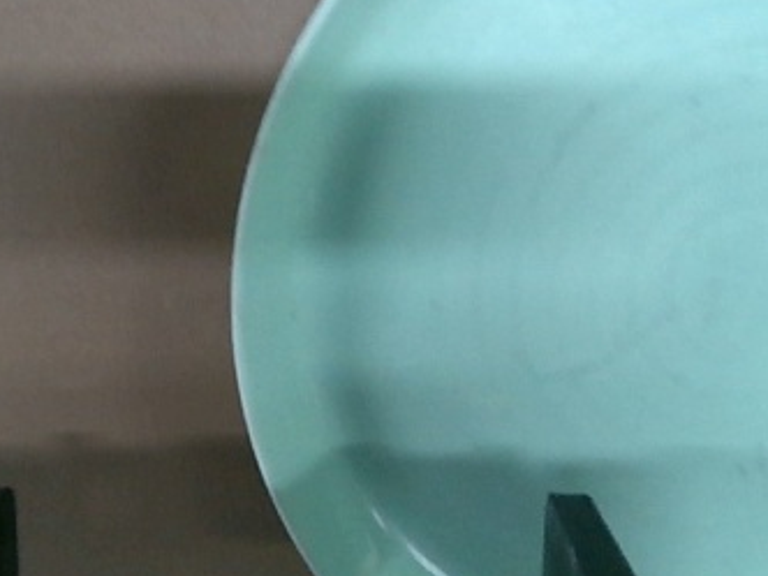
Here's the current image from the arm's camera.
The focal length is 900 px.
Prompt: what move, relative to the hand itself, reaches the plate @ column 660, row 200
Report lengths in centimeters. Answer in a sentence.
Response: Go 6.6 cm right, 5.8 cm up and 0.2 cm back.

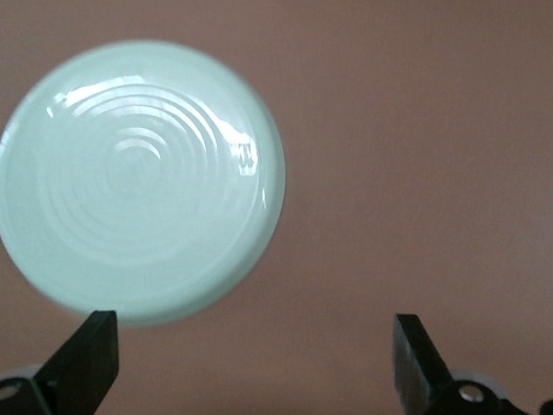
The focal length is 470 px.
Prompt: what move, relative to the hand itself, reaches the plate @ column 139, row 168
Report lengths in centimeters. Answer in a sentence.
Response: Go 7.7 cm left, 3.9 cm up and 11.8 cm forward.

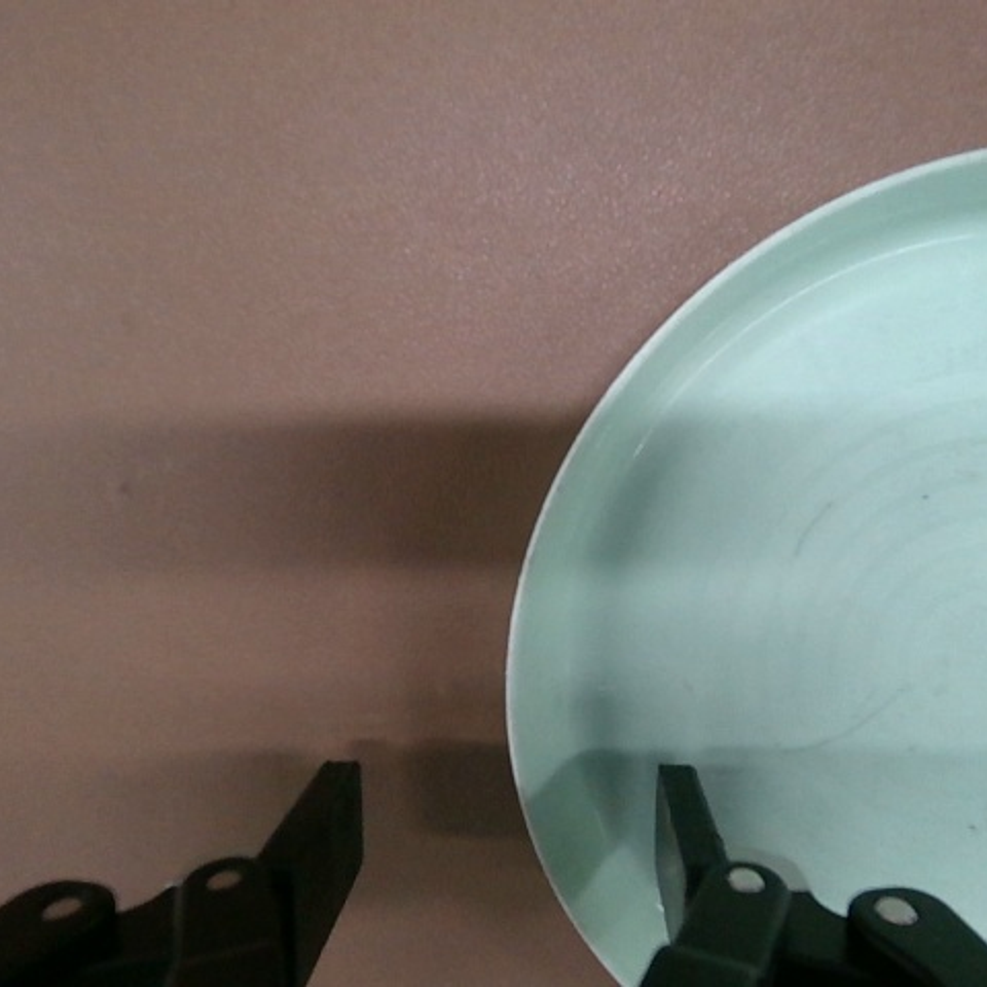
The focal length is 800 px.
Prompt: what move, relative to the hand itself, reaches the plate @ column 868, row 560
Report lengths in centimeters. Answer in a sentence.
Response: Go 6.9 cm right, 5.2 cm up and 0.9 cm back.

